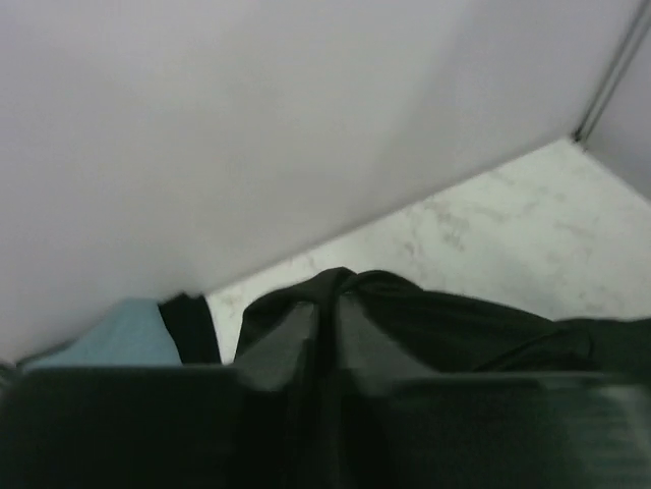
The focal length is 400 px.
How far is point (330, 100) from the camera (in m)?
0.534
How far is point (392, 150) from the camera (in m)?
0.658
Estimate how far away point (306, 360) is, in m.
0.082
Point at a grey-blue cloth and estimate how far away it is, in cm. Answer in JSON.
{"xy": [132, 336], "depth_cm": 60.7}
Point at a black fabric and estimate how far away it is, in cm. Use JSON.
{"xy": [186, 316], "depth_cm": 66.7}
